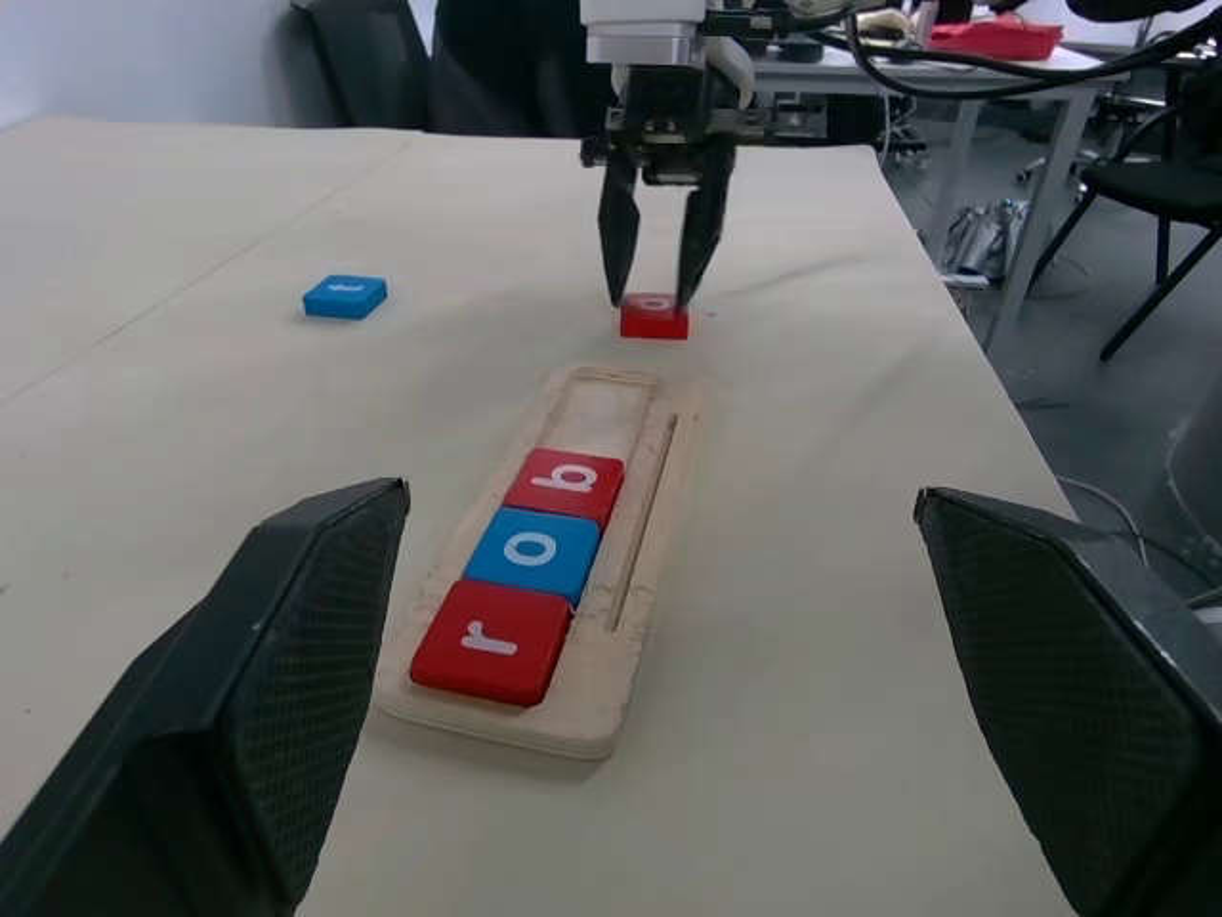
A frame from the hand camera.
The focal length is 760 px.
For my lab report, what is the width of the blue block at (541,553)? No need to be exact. about 3 centimetres
